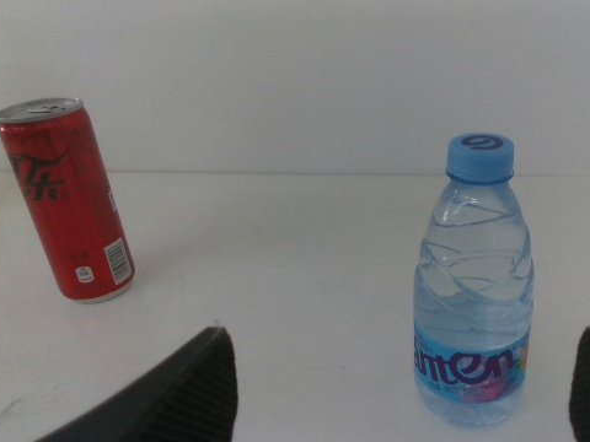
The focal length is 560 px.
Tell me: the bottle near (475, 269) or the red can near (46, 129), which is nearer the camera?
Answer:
the bottle
